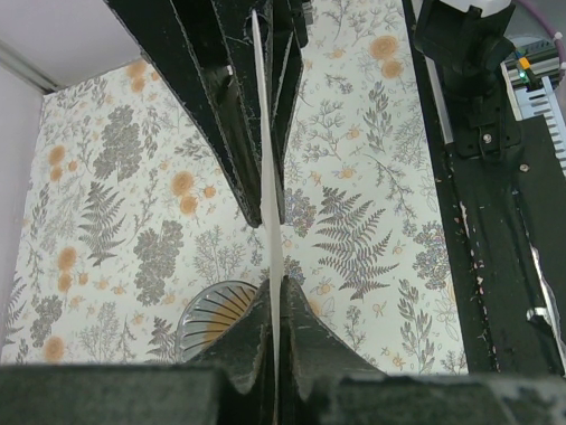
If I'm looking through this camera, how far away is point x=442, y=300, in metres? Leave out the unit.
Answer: 0.484
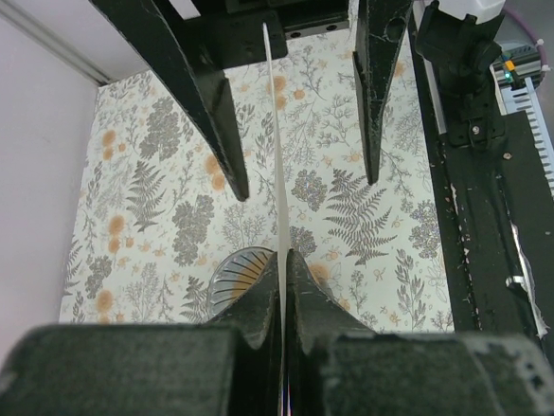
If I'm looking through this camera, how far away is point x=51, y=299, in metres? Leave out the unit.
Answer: 0.730
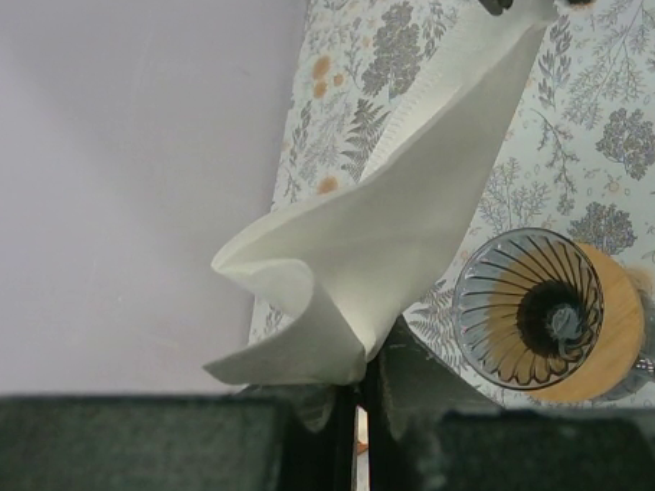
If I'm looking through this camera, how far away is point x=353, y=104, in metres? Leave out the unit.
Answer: 0.797
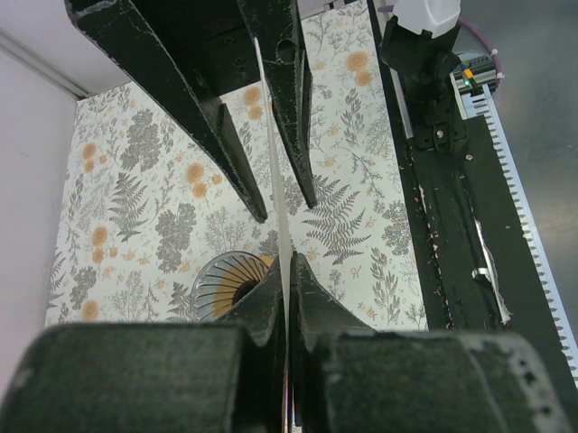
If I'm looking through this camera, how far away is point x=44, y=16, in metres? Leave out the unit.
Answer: 0.695
